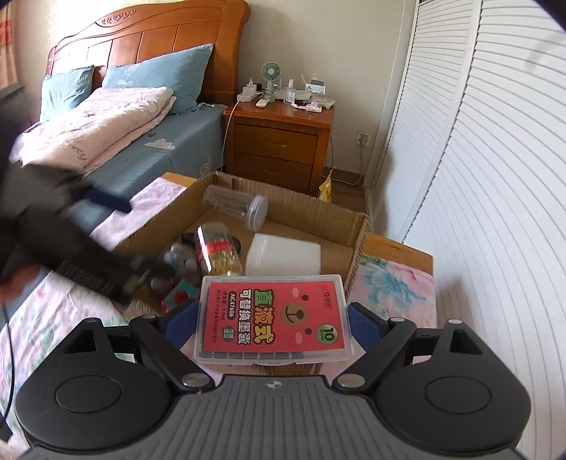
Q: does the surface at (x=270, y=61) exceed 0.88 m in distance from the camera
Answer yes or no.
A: yes
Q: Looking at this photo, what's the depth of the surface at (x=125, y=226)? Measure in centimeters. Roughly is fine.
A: Estimated at 40 cm.
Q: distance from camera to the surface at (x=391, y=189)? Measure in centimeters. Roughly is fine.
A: The camera is 111 cm from the surface at (x=391, y=189).
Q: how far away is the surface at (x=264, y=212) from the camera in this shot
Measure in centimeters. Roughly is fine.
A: Looks like 38 cm.
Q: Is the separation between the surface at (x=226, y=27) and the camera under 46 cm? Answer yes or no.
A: no
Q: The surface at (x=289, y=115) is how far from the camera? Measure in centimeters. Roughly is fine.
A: Approximately 103 cm.
